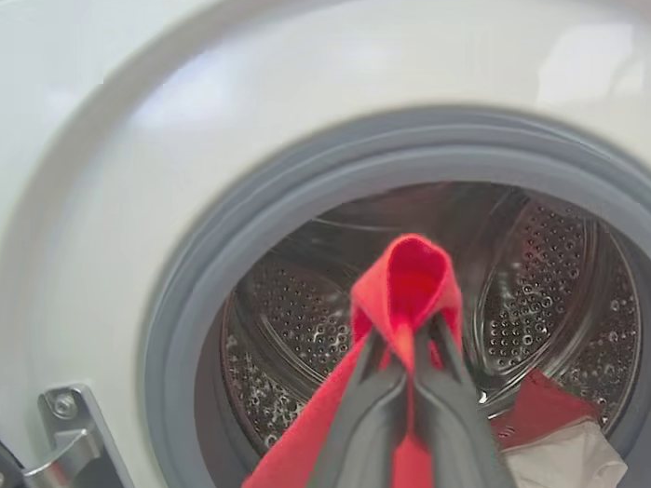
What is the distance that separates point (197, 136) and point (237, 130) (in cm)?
1.8

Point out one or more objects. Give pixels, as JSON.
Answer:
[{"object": "red garment", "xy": [406, 277]}]

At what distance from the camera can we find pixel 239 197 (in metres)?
0.218

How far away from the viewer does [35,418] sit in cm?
26.5

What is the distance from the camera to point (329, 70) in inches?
7.75

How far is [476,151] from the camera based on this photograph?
0.642 ft

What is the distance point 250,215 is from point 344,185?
0.046 meters

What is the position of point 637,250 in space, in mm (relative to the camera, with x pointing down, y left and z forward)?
(3, -158, 209)

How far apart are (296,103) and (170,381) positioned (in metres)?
0.163

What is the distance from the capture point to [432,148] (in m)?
0.199

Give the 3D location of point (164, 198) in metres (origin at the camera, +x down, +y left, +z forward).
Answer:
(-0.020, 0.072, 0.224)

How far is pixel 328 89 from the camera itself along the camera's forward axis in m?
0.200

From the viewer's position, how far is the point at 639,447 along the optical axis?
0.801 feet

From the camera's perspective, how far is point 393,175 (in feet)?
0.668

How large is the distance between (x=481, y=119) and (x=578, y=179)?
0.053 m
